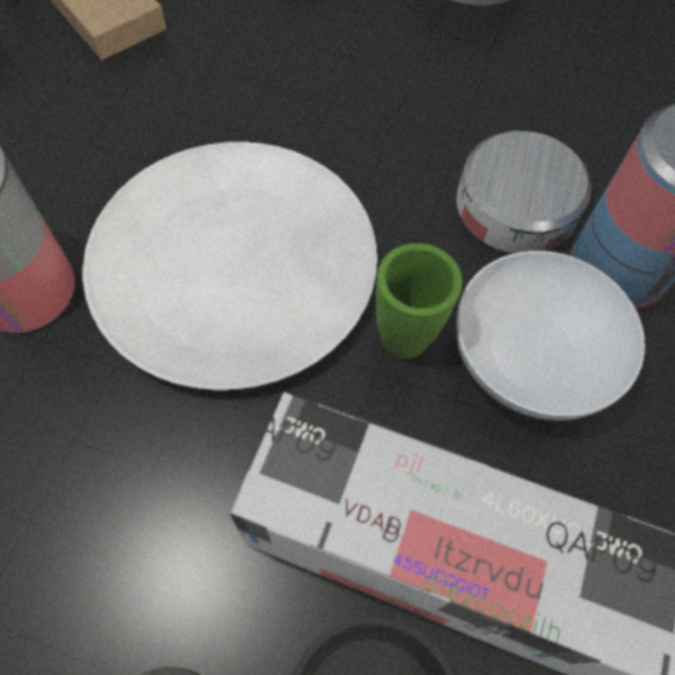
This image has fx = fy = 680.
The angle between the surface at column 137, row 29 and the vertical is 0°.
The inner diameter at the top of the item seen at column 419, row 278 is 38 mm.
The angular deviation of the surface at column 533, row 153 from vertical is 90°.
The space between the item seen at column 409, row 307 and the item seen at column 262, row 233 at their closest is 10 mm.
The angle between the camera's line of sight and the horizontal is 63°.
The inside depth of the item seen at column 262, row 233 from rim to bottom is 14 mm.
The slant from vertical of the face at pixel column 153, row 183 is 62°.
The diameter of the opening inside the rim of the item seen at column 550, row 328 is 106 mm.
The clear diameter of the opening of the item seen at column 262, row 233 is 187 mm.
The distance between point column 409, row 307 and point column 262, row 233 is 147 mm.
